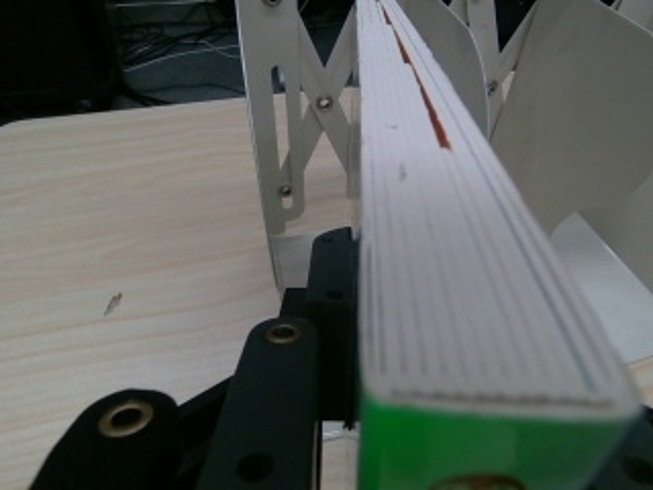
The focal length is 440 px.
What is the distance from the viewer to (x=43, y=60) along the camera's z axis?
1203mm

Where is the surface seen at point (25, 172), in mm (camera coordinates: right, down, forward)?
(-225, -54, 341)

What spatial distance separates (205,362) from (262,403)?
0.607ft

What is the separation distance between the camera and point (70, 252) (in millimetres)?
288

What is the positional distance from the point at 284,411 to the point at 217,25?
2168mm

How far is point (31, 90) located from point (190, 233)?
4.090ft

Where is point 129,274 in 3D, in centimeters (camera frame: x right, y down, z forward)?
(-12.0, 1.8, 27.7)

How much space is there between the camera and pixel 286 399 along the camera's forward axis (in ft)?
0.213

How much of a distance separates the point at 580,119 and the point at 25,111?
1.459m

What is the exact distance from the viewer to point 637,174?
0.597 feet

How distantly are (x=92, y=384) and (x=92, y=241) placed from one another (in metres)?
0.104

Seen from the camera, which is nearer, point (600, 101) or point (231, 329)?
point (600, 101)

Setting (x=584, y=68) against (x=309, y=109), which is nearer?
(x=584, y=68)

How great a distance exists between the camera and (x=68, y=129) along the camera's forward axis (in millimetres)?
380

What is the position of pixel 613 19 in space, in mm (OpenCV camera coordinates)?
(120, -95, 179)

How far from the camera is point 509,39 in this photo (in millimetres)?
239

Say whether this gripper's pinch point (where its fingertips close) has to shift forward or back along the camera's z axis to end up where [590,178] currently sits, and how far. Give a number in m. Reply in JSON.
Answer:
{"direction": "forward", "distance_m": 0.096}

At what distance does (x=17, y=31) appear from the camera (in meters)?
1.139

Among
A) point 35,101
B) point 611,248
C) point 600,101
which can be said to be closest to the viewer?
point 600,101

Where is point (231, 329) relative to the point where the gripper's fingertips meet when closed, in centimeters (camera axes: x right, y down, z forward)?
(-6.8, 4.0, 13.7)

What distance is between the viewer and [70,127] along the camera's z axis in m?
0.382

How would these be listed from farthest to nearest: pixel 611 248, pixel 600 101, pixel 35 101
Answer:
pixel 35 101 → pixel 611 248 → pixel 600 101

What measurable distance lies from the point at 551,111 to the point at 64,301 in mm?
291

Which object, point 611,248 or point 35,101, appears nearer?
point 611,248

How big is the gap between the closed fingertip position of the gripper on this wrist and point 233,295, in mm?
171

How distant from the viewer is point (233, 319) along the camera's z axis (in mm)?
255

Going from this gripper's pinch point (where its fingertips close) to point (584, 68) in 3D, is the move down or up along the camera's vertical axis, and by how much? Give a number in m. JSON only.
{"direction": "up", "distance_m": 0.089}
